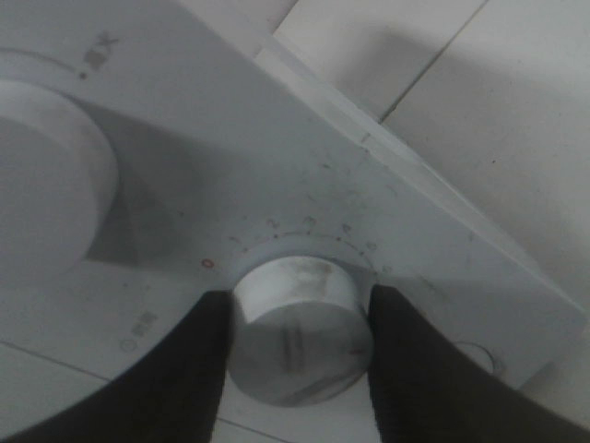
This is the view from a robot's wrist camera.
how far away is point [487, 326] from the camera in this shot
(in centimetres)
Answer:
Somewhere near 14.2 centimetres.
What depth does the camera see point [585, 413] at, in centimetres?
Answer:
Roughly 15.7 centimetres.
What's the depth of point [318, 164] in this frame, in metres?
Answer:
That's 0.109 metres.
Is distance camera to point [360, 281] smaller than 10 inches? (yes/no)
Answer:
Yes.
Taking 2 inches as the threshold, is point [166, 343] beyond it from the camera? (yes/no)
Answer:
Yes.
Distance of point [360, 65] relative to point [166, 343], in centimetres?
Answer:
It comes to 43.4 centimetres.
